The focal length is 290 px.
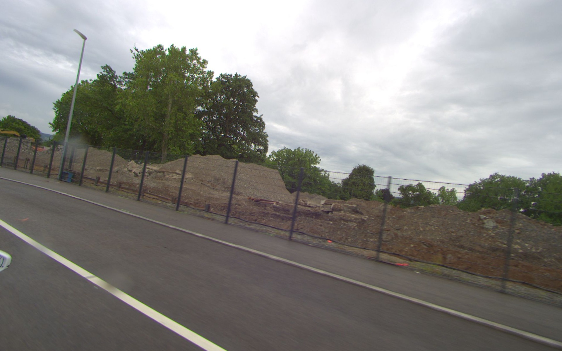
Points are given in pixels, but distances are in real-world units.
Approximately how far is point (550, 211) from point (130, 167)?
8344cm

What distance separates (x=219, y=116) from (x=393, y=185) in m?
53.5

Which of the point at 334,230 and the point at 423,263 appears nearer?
the point at 423,263

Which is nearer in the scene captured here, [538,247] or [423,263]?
[423,263]

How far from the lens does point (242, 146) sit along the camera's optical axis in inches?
2115

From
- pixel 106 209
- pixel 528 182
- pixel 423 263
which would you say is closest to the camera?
pixel 106 209

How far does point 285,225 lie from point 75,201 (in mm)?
9767

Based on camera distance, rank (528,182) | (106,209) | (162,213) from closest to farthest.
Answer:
(106,209), (162,213), (528,182)

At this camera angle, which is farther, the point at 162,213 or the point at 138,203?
the point at 138,203

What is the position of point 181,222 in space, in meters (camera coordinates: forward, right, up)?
(8.77, -3.05, -1.14)

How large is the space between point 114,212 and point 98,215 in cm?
83

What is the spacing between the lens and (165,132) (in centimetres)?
4811

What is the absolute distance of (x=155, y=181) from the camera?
97.3 ft

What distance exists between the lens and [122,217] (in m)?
8.28

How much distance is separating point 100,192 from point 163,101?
3908cm

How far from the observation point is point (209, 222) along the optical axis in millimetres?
9496

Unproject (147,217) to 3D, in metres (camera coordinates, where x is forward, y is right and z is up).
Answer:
(8.77, -4.10, -1.00)

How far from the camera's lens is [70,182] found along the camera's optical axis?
15.7m

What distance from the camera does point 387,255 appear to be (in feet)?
43.5

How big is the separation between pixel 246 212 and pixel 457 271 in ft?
38.1

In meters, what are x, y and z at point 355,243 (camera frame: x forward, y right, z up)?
(14.33, 3.61, -2.89)

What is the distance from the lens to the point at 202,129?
5543 centimetres

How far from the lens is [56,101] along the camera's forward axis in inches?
3139
